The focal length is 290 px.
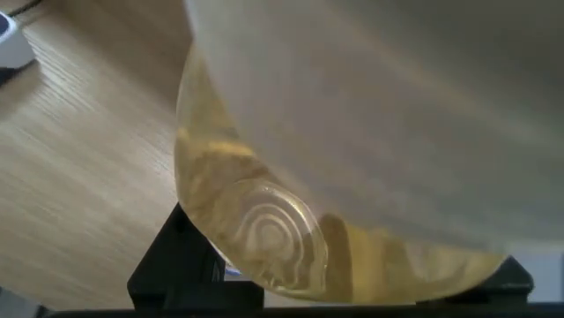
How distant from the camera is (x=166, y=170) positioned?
330 mm

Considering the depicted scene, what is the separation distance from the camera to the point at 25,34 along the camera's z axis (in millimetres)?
290
